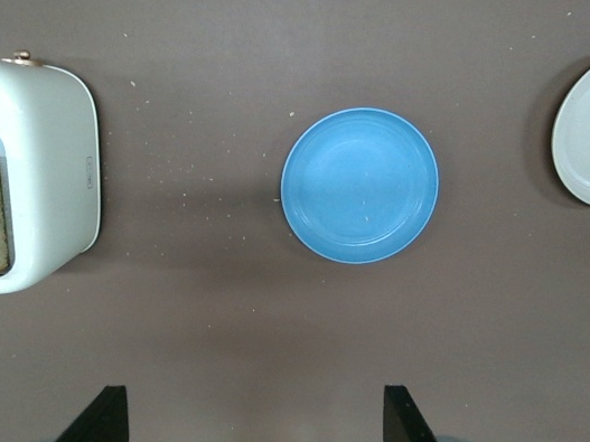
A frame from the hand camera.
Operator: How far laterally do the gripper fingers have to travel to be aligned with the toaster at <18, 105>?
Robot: left: 22.7 cm
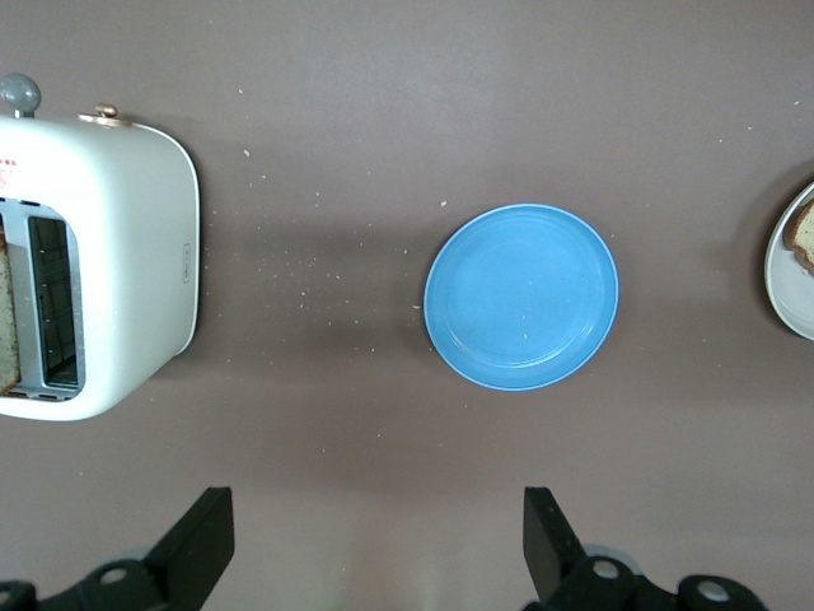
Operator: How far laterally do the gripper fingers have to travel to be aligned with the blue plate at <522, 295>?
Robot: right: 12.6 cm
